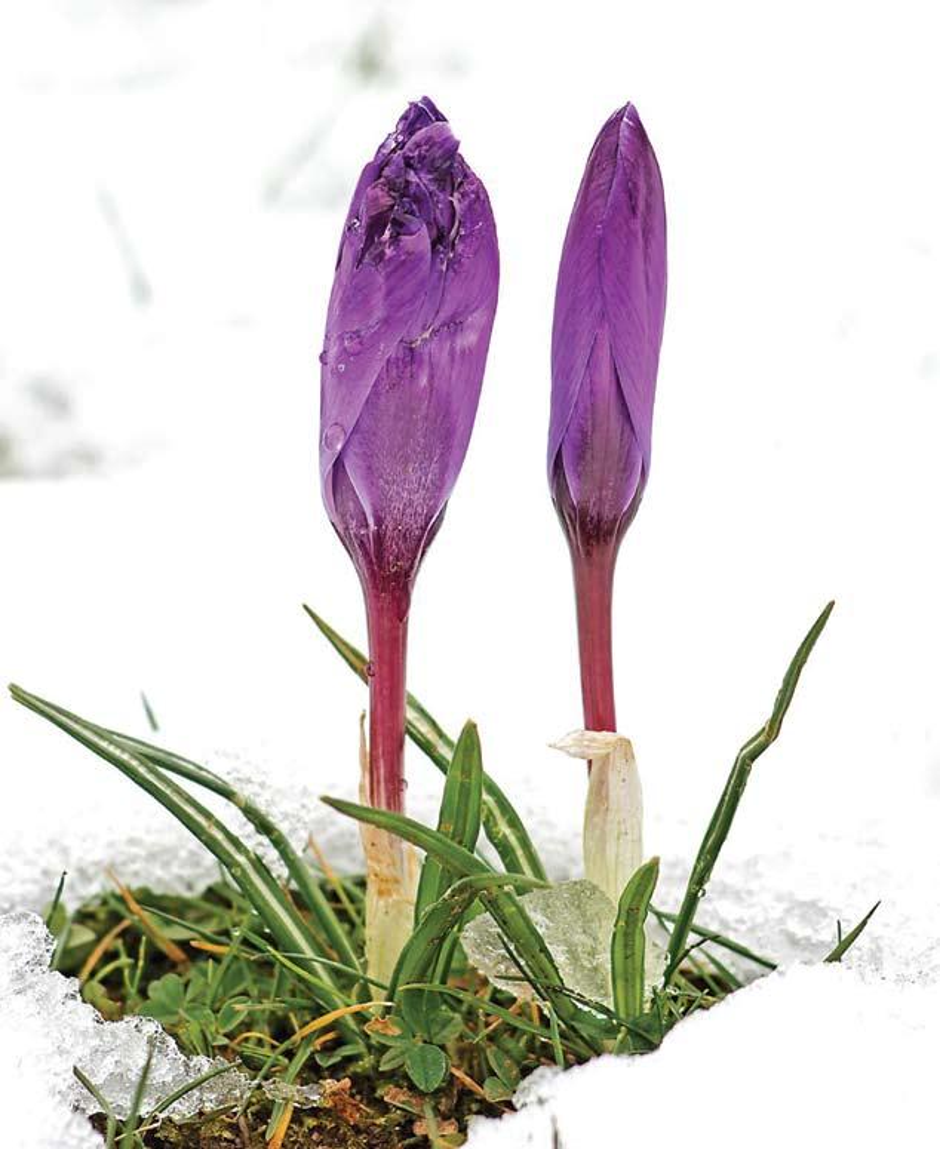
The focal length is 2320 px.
Query: Give me the depth of the closed crocus flower at pixel [404, 418]. Use cm.
Result: 25.4
Query: Range to the crocus stem at pixel [387, 697]? Use cm.
Result: 26.7
Query: Estimate how far from the lens the spot at pixel [619, 189] is. Use cm.
Result: 25.3
Query: Checking: how far is the white sheath at stem base at pixel [386, 884] from my camera right now? Use cm.
Result: 27.0
